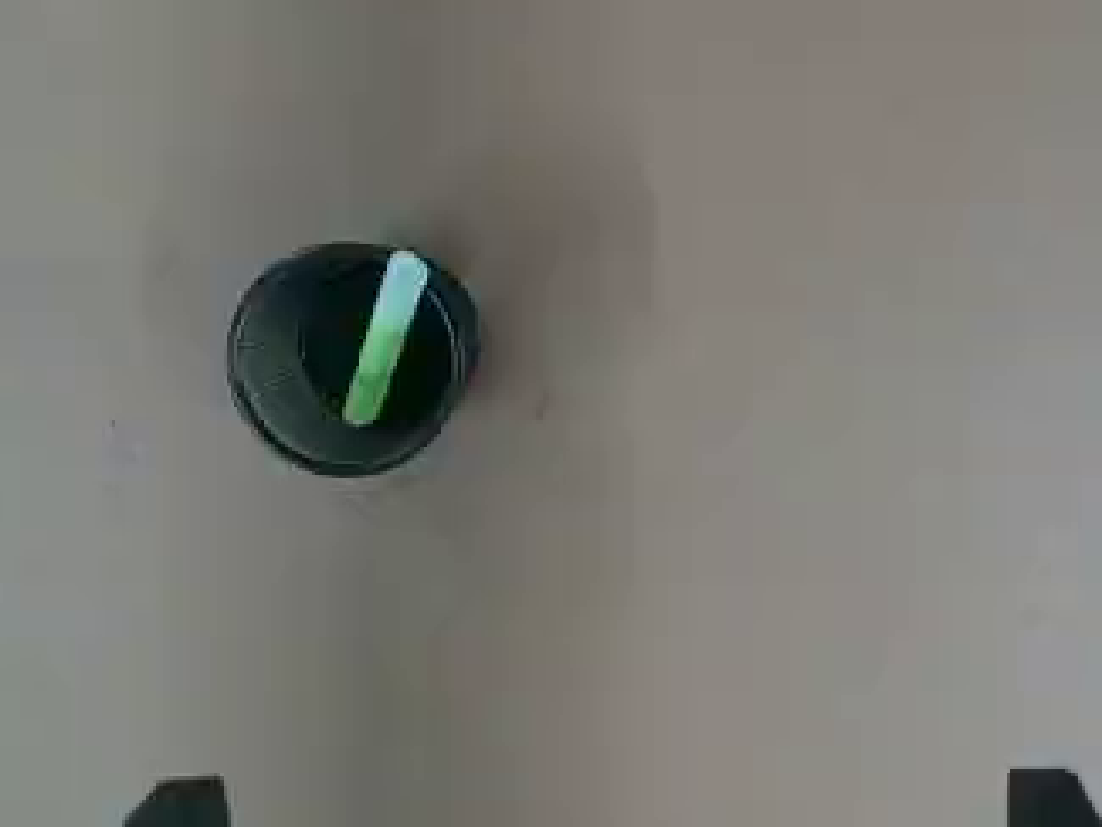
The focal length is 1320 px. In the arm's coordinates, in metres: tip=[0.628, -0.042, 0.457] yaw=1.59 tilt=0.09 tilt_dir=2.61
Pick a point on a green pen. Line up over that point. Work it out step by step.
Green pen: pixel (401, 293)
Where the gripper would land: (640, 403)
Offset right in the image: about -0.090 m
Offset up in the image: about 0.053 m
Image right, in the arm's axes = (cos(yaw), sin(yaw)) = (cos(1.59), sin(1.59)) = (-0.019, 1.000)
Image up, in the arm's axes = (-sin(yaw), cos(yaw)) = (-1.000, -0.019)
Move = offset right * image right + offset up * image up = -0.090 * (-0.019, 1.000) + 0.053 * (-1.000, -0.019) = (-0.051, -0.091) m
New position = tip + move = (0.628, -0.042) + (-0.051, -0.091) = (0.577, -0.133) m
Distance to move = sqrt((-0.051)^2 + (-0.091)^2) = 0.104 m
Lined up to begin with (within 0.02 m)? 0.104 >= 0.02, so no
